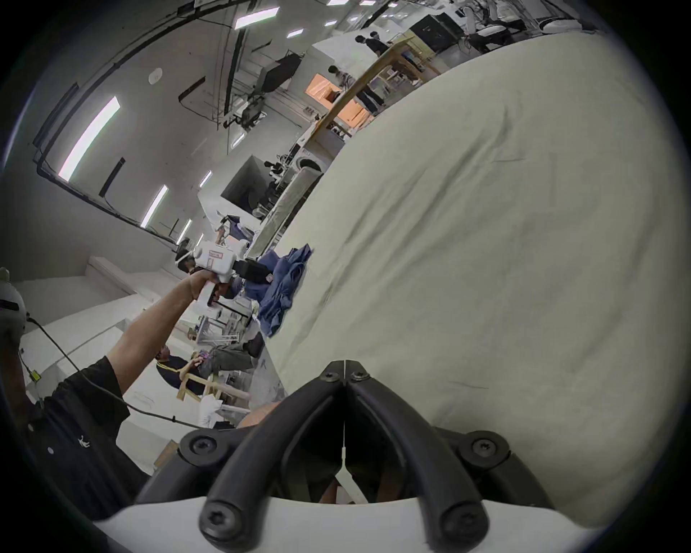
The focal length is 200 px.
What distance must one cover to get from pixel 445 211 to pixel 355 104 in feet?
26.18

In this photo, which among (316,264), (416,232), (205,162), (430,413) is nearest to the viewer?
(430,413)

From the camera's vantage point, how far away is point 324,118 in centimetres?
171.0

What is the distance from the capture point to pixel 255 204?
21.492 feet

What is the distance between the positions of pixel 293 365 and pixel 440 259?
0.24m

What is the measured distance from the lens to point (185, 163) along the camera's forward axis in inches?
195.91

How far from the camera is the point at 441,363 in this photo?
11.9 centimetres

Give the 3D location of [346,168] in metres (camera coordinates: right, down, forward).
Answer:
(0.004, -0.413, 0.709)

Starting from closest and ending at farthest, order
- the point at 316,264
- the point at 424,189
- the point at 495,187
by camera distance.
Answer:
the point at 495,187
the point at 424,189
the point at 316,264

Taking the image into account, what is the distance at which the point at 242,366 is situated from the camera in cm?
198.3

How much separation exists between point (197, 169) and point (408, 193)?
27.457 ft

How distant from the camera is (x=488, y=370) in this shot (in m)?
0.09

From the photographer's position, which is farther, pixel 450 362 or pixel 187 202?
pixel 187 202

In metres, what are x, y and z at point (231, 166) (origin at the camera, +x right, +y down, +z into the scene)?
(-3.932, -3.819, 5.684)

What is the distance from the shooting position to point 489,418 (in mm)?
75

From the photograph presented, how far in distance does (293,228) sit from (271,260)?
1.486ft

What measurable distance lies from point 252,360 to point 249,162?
22.125ft

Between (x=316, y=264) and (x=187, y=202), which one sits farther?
(x=187, y=202)

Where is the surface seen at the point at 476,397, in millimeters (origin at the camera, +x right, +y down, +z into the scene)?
(75, 70, 88)

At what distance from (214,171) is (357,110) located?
214.18 inches

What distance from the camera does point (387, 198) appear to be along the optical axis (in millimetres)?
307

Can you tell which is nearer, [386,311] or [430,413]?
[430,413]

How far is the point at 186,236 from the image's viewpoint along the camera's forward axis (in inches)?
255.08
